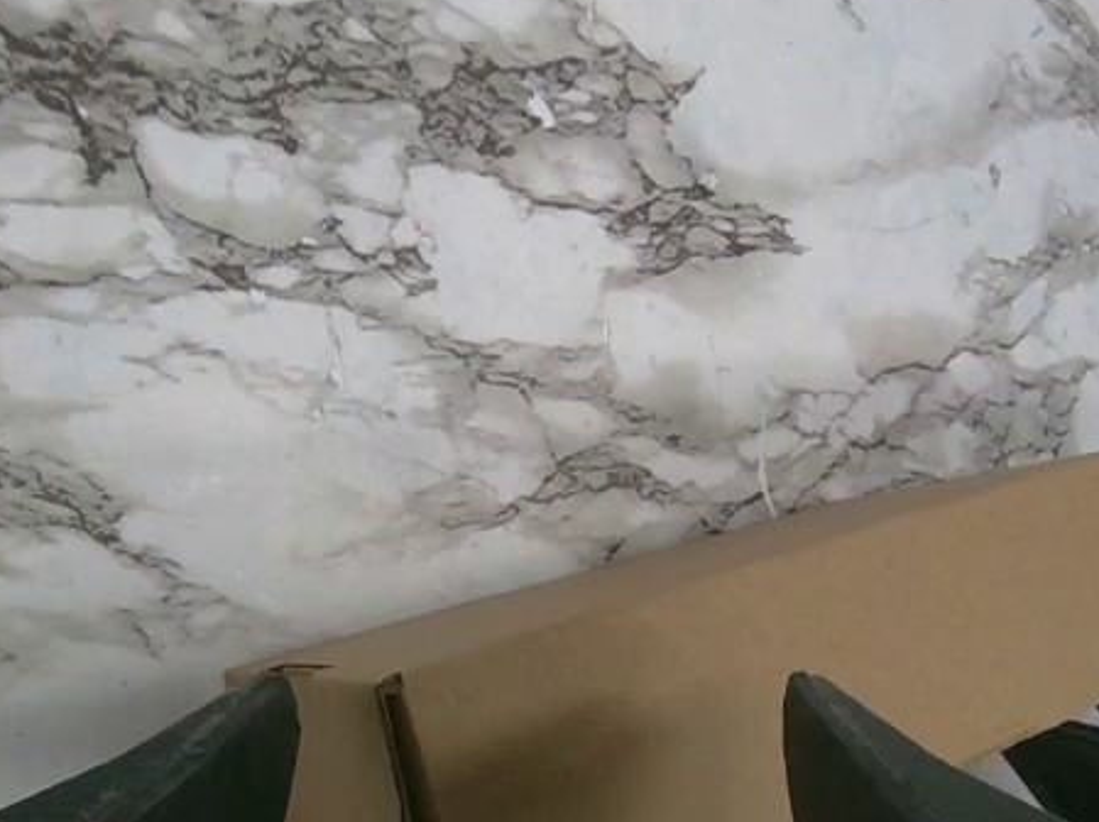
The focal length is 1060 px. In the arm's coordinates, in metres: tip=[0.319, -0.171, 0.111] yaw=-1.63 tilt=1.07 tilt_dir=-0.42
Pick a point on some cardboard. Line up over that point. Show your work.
Cardboard: at (537, 801)
Going straight down, the gripper lands at: (522, 695)
Error right in the image ~ 0.002 m
Error up in the image ~ -0.015 m
Image right, in the arm's axes = (cos(yaw), sin(yaw)) = (cos(-1.63), sin(-1.63)) = (-0.059, -0.998)
Image up, in the arm's axes = (-sin(yaw), cos(yaw)) = (0.998, -0.059)
Move = error right * image right + error up * image up = 0.002 * (-0.059, -0.998) + (-0.015) * (0.998, -0.059) = (-0.015, -0.001) m
Goal = tip + move = (0.319, -0.171) + (-0.015, -0.001) = (0.304, -0.172) m
Length of the move = sqrt((-0.015)**2 + (-0.001)**2) = 0.015 m
Lined up before the move (within 0.02 m)? 0.015 < 0.02, so yes
